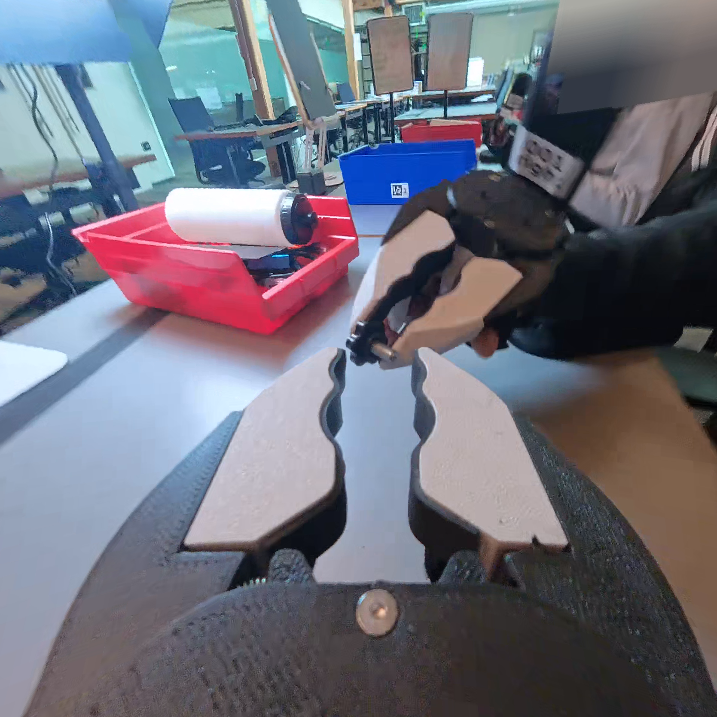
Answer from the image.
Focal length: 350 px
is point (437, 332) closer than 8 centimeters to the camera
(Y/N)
N

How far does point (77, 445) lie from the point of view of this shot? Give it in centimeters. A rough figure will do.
30 centimeters

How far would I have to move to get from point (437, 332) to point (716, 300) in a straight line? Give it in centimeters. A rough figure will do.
30 centimeters

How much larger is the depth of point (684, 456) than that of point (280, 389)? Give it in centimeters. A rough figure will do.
12 centimeters

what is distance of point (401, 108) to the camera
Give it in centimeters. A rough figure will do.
443 centimeters

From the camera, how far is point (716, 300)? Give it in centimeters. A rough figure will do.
28 centimeters

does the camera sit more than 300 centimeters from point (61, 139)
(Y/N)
Y

